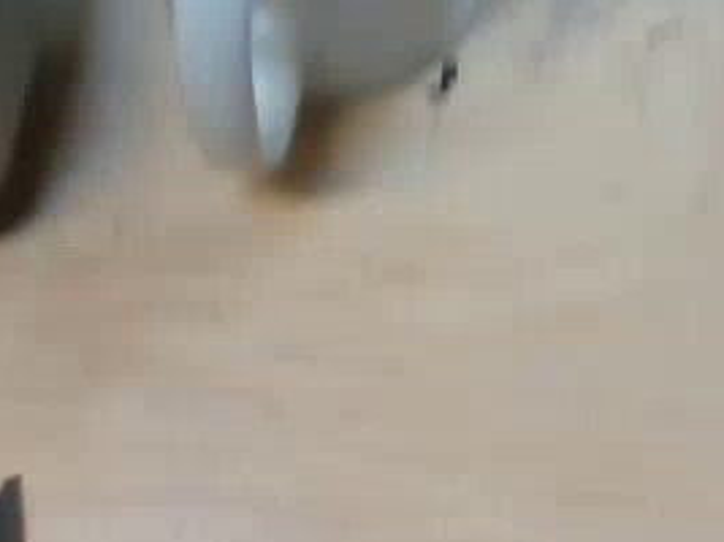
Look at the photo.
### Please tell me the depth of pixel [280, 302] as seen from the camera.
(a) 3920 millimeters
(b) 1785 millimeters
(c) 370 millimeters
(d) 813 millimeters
c

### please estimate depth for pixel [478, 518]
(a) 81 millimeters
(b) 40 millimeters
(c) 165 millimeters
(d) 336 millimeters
d

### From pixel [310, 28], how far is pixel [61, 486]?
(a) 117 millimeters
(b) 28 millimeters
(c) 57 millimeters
a

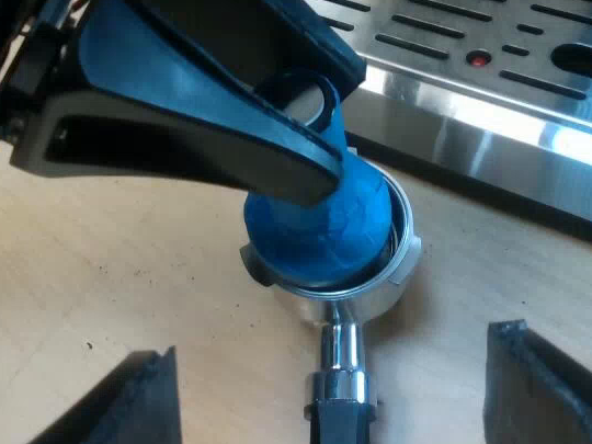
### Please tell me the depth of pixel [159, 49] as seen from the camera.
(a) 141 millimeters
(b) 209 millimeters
a

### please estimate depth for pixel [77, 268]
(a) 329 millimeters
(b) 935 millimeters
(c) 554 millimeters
a

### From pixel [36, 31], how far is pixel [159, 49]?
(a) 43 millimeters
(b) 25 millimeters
b

